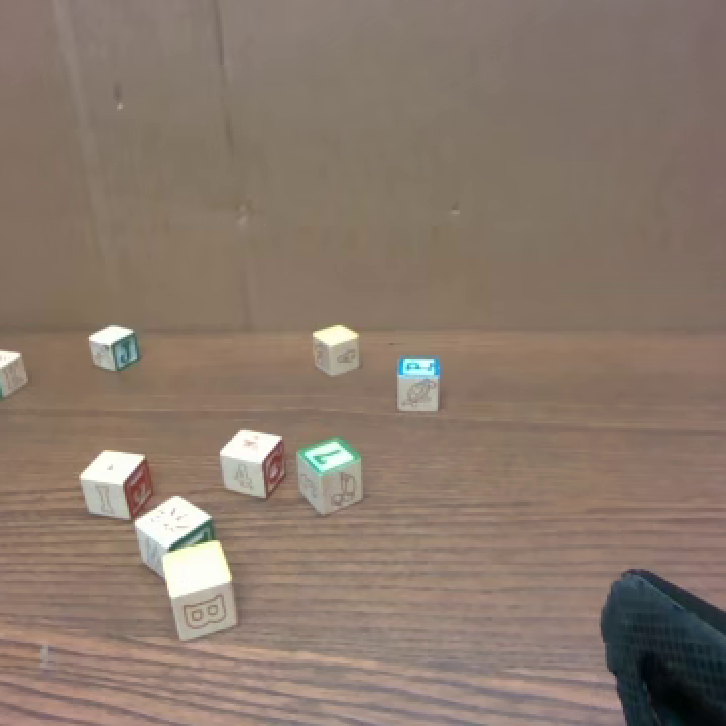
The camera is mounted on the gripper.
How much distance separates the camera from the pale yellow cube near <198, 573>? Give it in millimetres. 313mm
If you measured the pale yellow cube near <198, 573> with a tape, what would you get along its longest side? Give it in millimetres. 42mm
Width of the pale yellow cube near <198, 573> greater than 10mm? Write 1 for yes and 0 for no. 1
